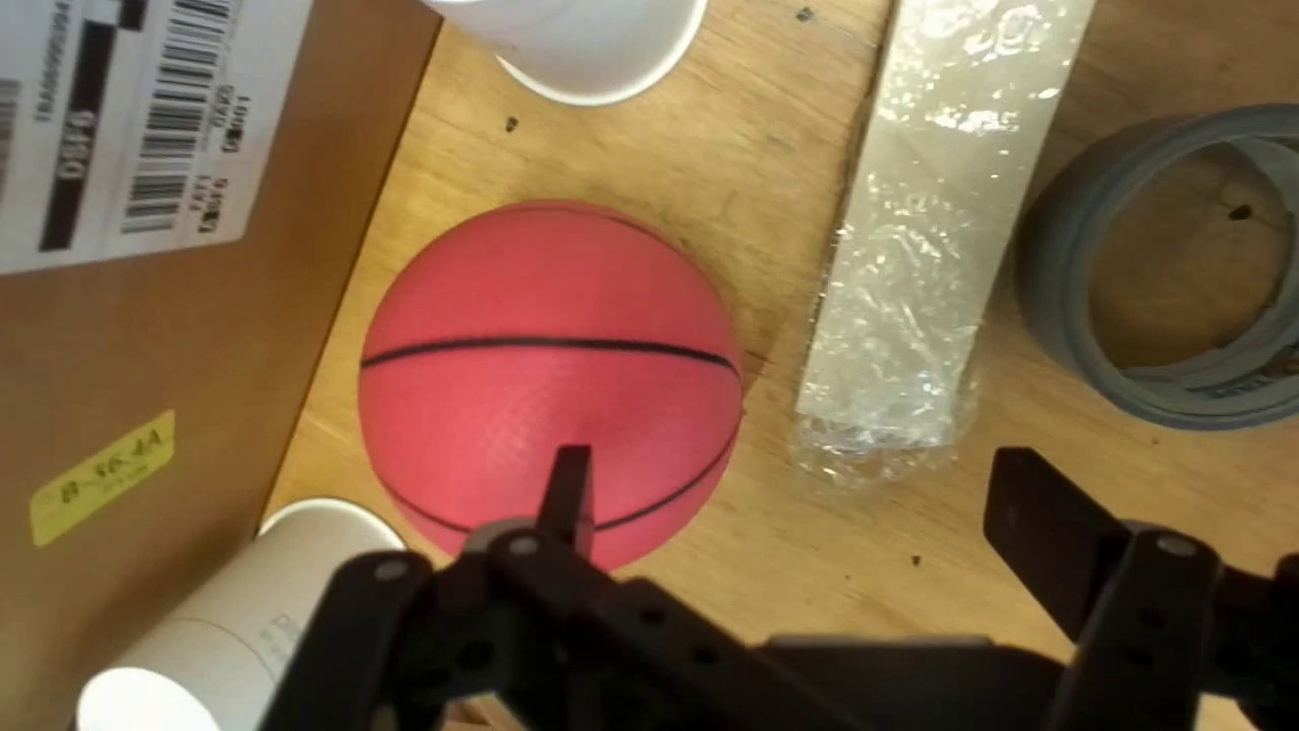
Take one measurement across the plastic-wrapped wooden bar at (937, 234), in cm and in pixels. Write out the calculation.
Real size ~ 5.7 cm
Endpoints: (841, 206), (1005, 255)
Apparent size = sqrt((1005 - 841)**2 + (255 - 206)**2) = 171 px
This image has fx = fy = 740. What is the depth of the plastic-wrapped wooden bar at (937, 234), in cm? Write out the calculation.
Distance = focal length * real size / apparent size = 740 * 5.7 / 171 = 24.7 cm
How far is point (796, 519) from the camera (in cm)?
30.4
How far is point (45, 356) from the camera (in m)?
0.181
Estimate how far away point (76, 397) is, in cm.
19.7
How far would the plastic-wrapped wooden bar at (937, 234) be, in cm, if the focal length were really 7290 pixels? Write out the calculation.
Distance = focal length * real size / apparent size = 7290 * 5.7 / 171 = 243.0 cm
